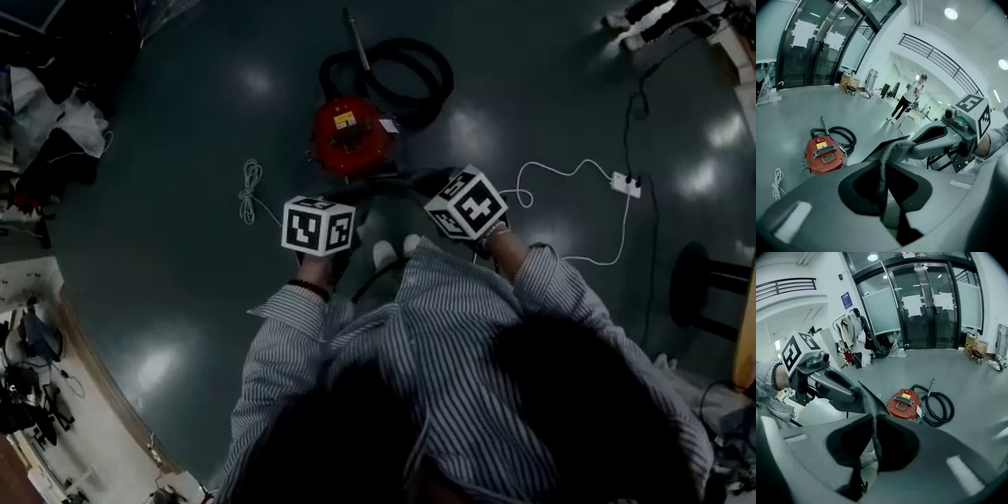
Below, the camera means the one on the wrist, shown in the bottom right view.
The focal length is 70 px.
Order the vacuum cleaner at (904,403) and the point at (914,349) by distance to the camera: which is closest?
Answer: the vacuum cleaner at (904,403)
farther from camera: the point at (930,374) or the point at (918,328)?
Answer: the point at (918,328)
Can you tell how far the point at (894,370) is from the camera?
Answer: about 1.59 m
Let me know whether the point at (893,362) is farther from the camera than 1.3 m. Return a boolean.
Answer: true
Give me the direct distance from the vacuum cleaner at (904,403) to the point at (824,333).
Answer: about 3.12 m
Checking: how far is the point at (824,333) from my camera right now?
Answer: about 1.93 m
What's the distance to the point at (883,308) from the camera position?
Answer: about 1.63 m
